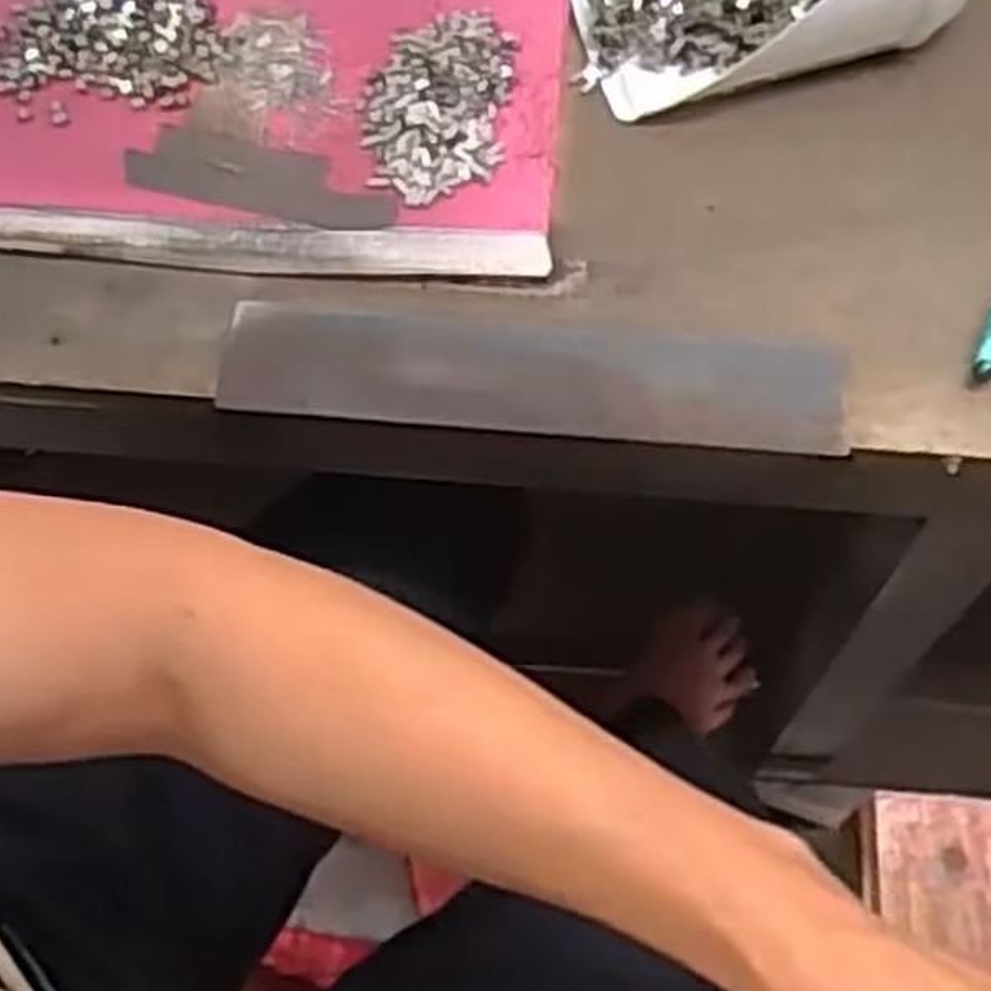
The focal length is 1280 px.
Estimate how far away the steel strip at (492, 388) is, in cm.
51.1
